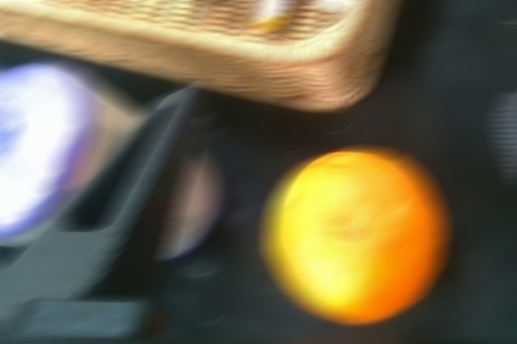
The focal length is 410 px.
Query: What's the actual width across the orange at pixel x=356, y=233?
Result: I'd estimate 6.8 cm.
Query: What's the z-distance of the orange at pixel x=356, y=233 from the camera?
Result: Its depth is about 15.0 cm.
